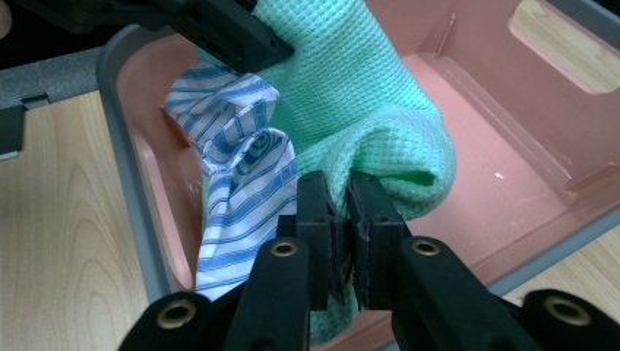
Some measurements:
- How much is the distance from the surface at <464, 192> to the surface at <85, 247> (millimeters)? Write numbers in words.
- Two hundred fifty-one millimetres.
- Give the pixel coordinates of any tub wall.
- <126, 167>
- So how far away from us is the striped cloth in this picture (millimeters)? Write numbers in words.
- One hundred four millimetres.
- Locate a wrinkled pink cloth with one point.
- No wrinkled pink cloth in this image.
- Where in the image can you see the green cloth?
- <344, 81>
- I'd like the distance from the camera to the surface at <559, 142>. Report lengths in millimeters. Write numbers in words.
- Two hundred twenty-five millimetres.
